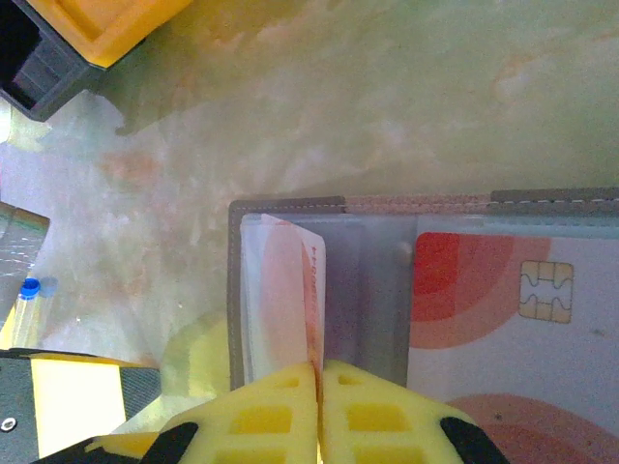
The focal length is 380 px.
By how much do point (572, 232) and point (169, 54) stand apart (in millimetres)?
192

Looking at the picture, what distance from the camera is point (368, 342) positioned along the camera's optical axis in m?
0.11

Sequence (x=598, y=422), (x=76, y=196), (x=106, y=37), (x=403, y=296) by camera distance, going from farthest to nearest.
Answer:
(x=76, y=196), (x=106, y=37), (x=403, y=296), (x=598, y=422)

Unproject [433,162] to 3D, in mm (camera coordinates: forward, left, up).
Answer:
(99, -32, 18)

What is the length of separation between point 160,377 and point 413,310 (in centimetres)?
16.6

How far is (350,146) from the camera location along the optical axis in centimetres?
11.7

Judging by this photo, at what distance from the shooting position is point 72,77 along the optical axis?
0.20m

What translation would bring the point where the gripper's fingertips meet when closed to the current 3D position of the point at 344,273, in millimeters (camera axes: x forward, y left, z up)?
(22, -8, 24)

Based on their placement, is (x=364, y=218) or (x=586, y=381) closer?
(x=586, y=381)

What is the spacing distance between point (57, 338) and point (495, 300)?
38.0 centimetres

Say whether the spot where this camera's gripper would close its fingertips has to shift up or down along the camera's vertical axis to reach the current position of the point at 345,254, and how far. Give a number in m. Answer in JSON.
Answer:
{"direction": "up", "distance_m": 0.030}

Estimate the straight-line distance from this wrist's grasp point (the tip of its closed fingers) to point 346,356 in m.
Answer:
0.02

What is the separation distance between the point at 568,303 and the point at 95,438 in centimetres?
11.8

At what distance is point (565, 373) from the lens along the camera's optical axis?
0.07 m

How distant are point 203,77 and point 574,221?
15.4cm

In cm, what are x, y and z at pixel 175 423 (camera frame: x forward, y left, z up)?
(6.4, 2.3, -3.3)

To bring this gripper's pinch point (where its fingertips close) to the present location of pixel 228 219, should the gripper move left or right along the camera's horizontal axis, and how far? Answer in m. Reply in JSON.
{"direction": "left", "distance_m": 0.037}

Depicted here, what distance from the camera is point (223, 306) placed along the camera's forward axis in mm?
164

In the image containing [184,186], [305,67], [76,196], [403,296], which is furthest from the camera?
[76,196]

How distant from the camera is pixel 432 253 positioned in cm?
9.3

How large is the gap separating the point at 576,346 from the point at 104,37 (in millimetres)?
191

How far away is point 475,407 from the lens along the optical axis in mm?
84

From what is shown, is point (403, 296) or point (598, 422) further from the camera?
point (403, 296)

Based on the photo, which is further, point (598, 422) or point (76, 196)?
point (76, 196)

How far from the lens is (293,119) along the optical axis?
133mm

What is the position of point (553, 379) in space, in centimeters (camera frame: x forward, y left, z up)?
(7.4, -4.8, -2.9)

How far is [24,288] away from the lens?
35.9cm
